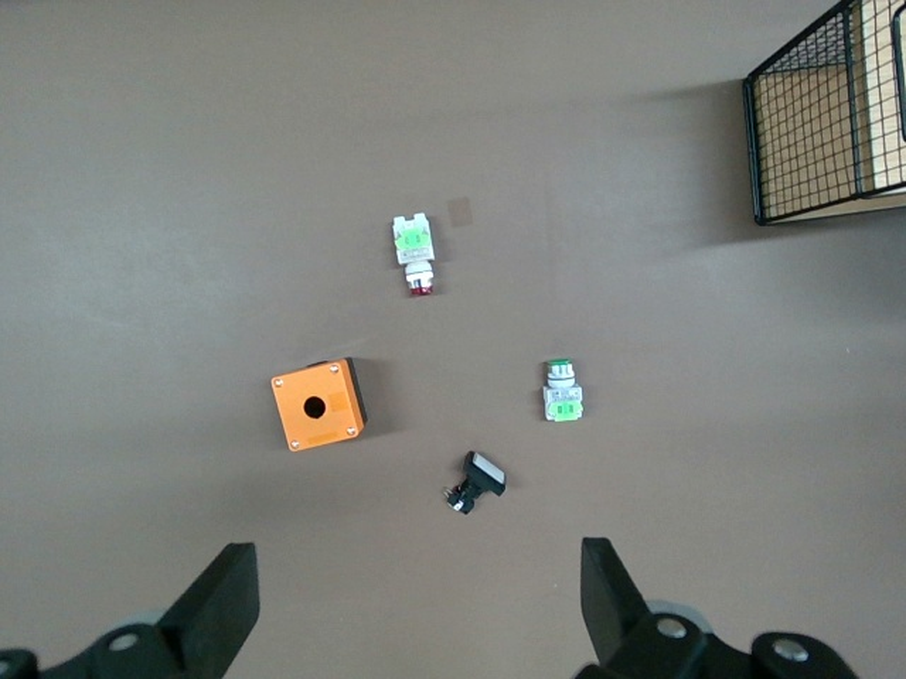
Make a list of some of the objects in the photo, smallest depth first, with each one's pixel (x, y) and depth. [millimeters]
1. black wire basket: [826, 113], 498 mm
2. orange box: [320, 403], 552 mm

